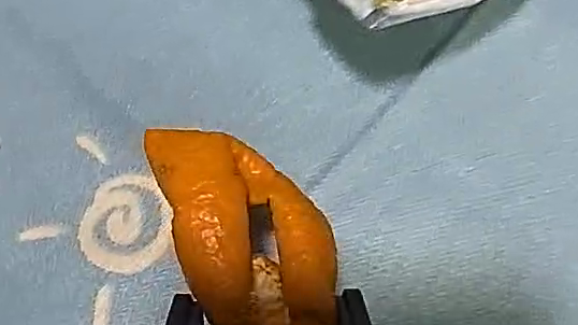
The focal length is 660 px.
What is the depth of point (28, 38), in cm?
16.4
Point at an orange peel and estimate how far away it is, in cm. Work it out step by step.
Location: (269, 308)
Endpoints: (184, 278), (334, 243)
Apparent size = sqrt((334 - 184)**2 + (278 - 243)**2) = 154 px
Real size ~ 2.7 cm
Distance from the camera = focal length * real size / apparent size = 660 * 2.7 / 154 = 11.6 cm
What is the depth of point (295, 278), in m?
0.113
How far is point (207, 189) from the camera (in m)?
0.116
